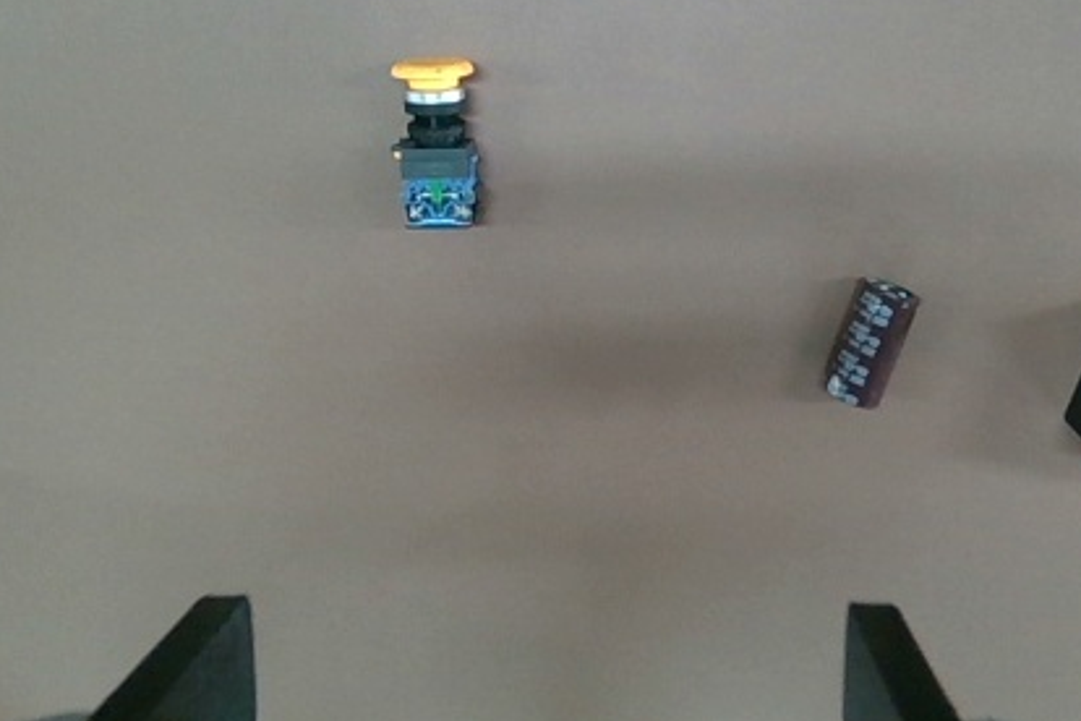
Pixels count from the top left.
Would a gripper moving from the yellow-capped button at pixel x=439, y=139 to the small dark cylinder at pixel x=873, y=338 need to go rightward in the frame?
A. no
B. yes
B
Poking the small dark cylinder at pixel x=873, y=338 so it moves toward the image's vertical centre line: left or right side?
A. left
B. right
B
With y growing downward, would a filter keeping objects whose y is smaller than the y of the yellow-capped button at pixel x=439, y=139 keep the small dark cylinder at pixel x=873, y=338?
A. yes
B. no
B
